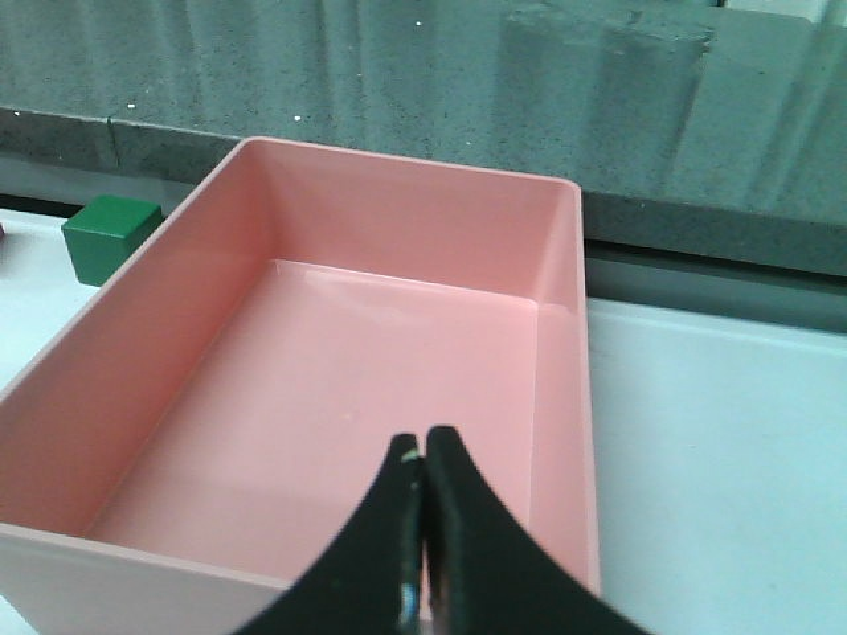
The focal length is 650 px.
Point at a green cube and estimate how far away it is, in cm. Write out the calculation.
Pixel: (110, 228)
Edge pixels: (72, 264), (135, 200)
Apparent size = sqrt((135 - 72)^2 + (264 - 200)^2) = 90 px
True size: about 6.4 cm
Depth = focal length * true size / apparent size = 650 * 6.4 / 90 = 46.2 cm
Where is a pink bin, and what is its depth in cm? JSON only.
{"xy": [334, 300], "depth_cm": 48.1}
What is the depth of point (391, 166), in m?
0.46
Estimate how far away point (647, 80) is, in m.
0.67
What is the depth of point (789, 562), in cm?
34.4
